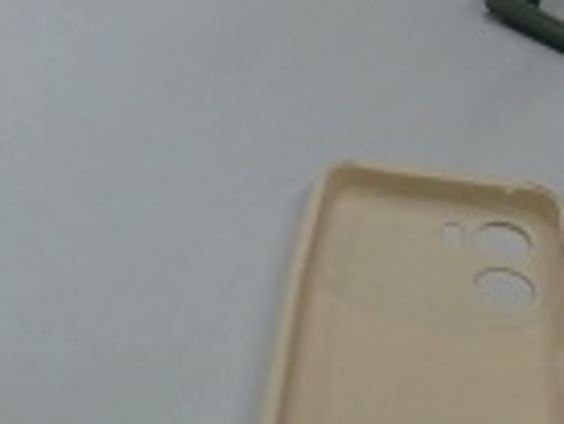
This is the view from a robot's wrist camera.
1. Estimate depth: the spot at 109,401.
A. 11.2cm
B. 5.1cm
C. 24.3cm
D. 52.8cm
C
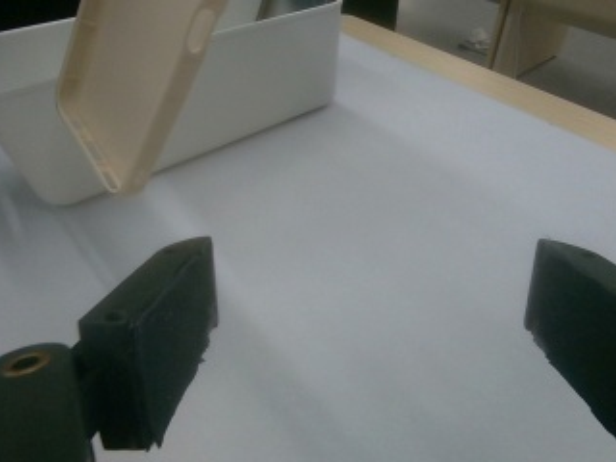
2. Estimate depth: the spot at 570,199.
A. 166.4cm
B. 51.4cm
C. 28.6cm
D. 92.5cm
C
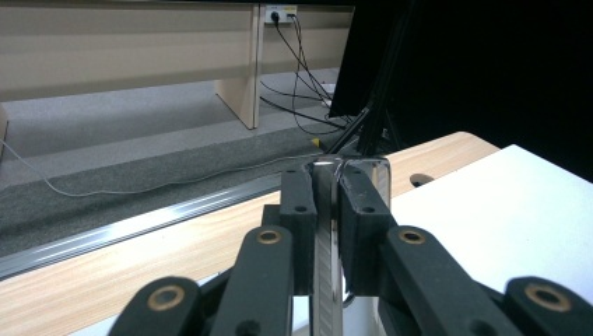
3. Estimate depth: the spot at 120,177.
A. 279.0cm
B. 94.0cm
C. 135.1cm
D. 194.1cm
C
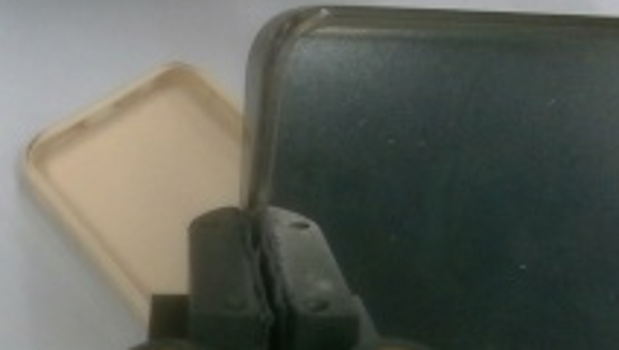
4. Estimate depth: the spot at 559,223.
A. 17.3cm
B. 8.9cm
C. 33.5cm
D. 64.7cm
A
